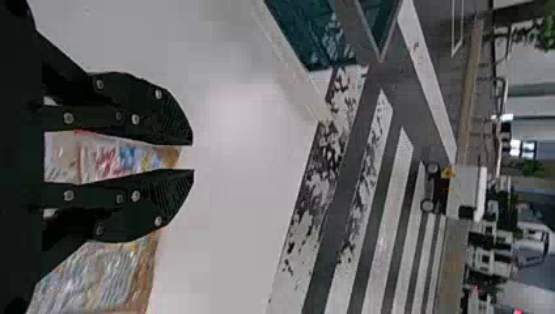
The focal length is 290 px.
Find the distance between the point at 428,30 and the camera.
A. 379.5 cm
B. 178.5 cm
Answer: A
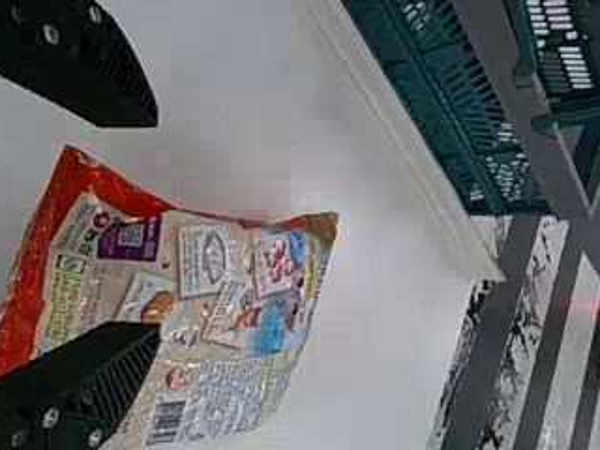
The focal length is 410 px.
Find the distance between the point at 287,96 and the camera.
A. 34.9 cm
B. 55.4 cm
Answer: A
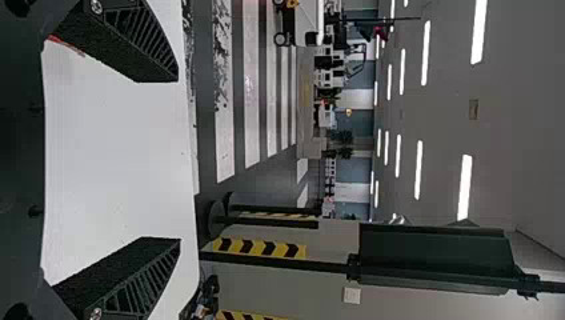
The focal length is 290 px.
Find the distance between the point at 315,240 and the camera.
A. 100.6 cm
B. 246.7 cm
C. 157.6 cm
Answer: B
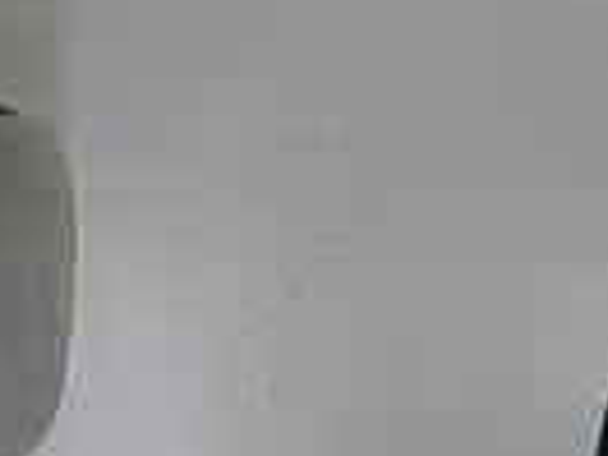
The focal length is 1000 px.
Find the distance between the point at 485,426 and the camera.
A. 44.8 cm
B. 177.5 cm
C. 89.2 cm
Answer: A
